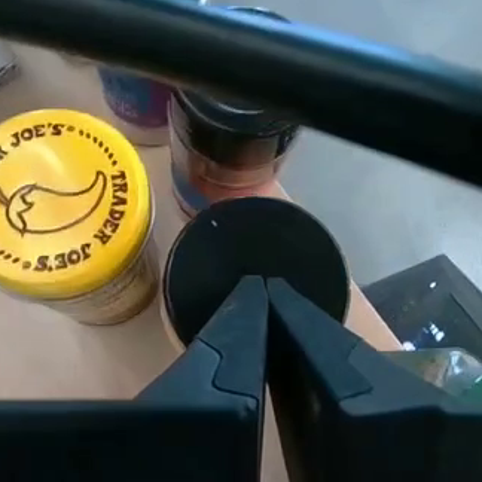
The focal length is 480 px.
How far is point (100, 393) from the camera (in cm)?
20.5
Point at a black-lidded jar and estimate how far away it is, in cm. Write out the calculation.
Position in the image: (255, 262)
Edges: (164, 279), (339, 252)
Size in the image = sqrt((339 - 164)**2 + (279 - 252)**2) = 177 px
Physical size ~ 4.6 cm
Depth = focal length * physical size / size in the image = 480 * 4.6 / 177 = 12.5 cm
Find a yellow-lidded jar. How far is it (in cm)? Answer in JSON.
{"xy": [54, 206], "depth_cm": 11.4}
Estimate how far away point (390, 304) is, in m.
0.695
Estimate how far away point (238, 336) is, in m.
0.075
